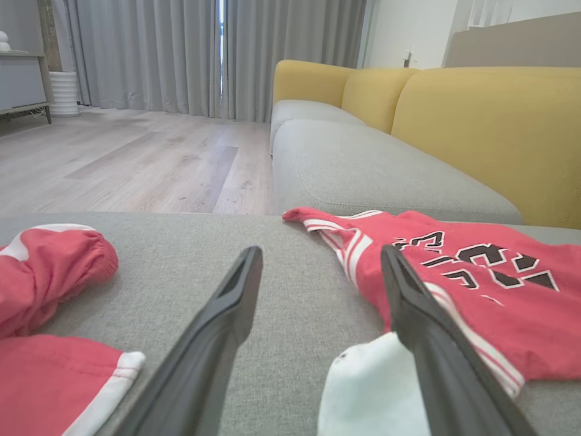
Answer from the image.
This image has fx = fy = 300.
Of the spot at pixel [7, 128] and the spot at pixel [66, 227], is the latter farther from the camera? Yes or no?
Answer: No.
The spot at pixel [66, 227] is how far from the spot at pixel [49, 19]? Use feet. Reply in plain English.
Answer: roughly 10.5 feet
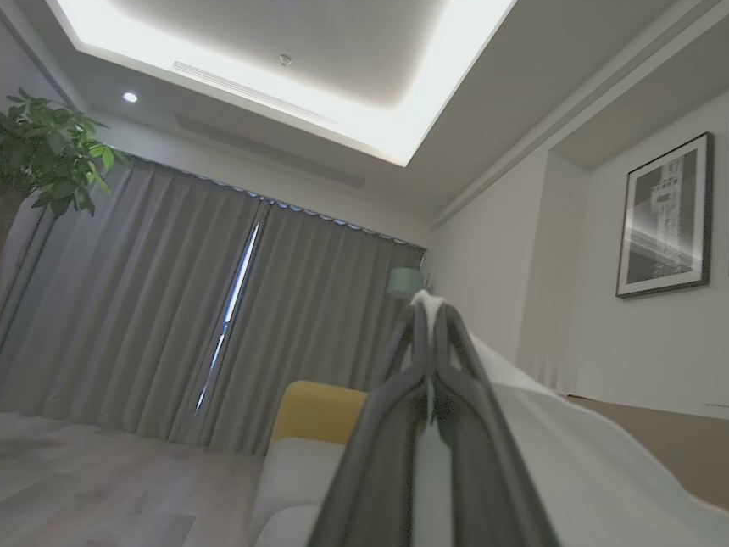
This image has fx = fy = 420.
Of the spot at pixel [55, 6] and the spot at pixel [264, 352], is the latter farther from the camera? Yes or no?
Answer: Yes.
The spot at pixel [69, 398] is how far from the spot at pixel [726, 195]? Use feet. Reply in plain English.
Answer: roughly 13.1 feet
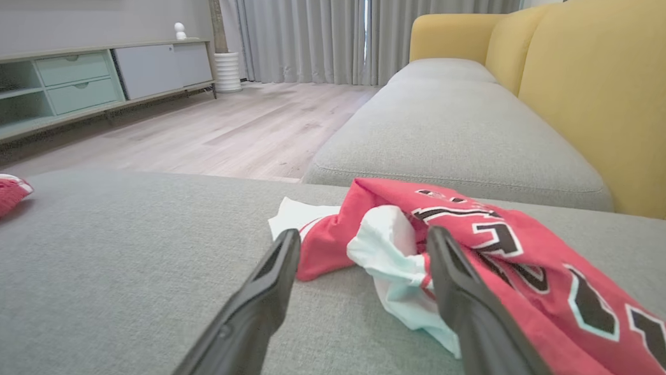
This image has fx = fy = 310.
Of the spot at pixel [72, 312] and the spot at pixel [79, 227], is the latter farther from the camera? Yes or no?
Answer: Yes.
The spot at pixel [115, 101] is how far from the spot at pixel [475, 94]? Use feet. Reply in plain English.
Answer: roughly 7.1 feet
